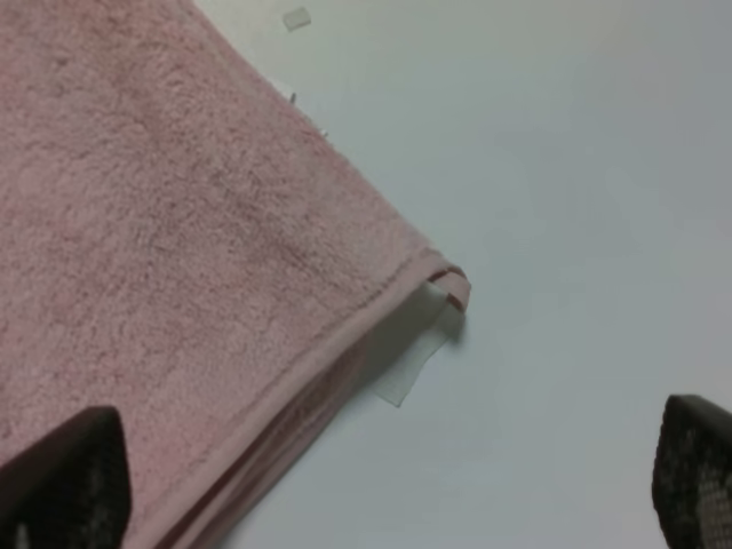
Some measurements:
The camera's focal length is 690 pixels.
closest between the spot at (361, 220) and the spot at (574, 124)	the spot at (361, 220)
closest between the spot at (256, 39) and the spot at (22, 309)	the spot at (22, 309)
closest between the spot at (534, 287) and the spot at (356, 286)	the spot at (356, 286)
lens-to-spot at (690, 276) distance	10.2 inches
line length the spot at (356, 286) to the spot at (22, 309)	3.4 inches
